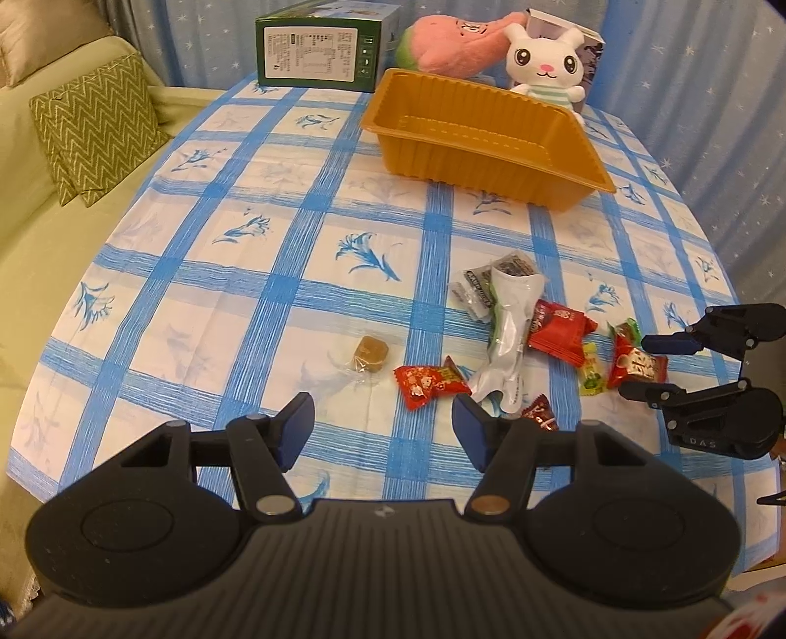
> The zigzag cushion is how far from the camera?
Options: 710 mm | 375 mm
710 mm
> How much jaw opening does the brown caramel require?
23 mm
> Which is the more distant of the small red candy and the empty orange tray?
Options: the empty orange tray | the small red candy
the empty orange tray
> Which one is farther, camera-wise: the brown caramel or the pink plush?
Options: the brown caramel | the pink plush
the pink plush
> What's the camera's distance to the silver pouch?
Options: 94 mm | 154 mm | 57 mm | 254 mm
254 mm
